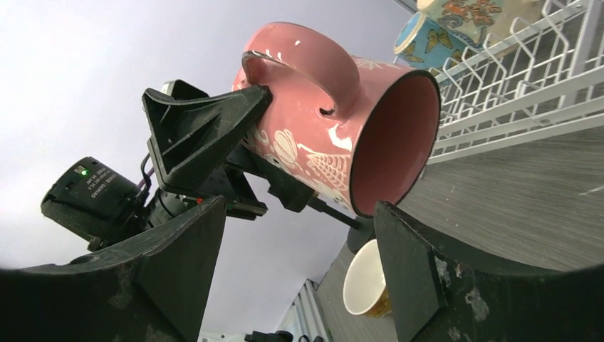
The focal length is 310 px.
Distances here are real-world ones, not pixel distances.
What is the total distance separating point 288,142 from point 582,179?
1.027 feet

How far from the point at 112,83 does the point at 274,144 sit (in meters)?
0.635

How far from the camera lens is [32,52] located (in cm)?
62.0

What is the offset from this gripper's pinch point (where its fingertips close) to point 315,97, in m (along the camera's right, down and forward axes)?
(0.009, -0.055, 0.010)

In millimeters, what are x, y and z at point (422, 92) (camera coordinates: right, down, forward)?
(68, -45, 175)

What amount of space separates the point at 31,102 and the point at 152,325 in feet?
2.570

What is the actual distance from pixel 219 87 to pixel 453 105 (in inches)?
19.03

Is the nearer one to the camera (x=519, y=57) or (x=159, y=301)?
(x=159, y=301)

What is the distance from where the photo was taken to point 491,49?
1.420ft

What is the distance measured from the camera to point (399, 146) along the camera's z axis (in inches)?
7.88

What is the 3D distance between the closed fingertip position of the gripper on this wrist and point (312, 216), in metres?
0.640

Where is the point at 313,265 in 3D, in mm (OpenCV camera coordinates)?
(24, 244, 803)

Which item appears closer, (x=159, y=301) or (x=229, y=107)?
(x=159, y=301)

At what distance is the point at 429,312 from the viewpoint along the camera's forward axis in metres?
0.084

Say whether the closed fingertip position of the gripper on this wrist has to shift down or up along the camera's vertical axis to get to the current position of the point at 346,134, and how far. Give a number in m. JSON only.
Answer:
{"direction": "up", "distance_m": 0.034}

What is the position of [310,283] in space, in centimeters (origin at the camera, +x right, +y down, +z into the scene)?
(1.6, 28.6, 79.0)

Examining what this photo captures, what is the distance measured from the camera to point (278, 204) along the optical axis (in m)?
0.763

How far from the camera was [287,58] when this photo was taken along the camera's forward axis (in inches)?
5.29

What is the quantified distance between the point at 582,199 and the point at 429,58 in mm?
318

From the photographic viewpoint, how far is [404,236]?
105 millimetres

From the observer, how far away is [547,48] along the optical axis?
1.258 ft

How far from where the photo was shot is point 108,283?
0.061m

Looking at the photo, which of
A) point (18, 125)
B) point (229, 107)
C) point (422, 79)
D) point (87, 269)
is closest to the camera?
point (87, 269)

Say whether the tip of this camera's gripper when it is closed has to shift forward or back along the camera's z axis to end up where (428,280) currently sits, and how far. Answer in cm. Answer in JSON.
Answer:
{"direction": "back", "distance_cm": 6.4}

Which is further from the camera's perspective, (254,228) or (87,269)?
(254,228)

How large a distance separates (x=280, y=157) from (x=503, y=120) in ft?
1.072

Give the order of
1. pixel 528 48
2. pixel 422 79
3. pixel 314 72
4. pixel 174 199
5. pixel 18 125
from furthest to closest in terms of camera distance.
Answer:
pixel 18 125 → pixel 528 48 → pixel 174 199 → pixel 422 79 → pixel 314 72
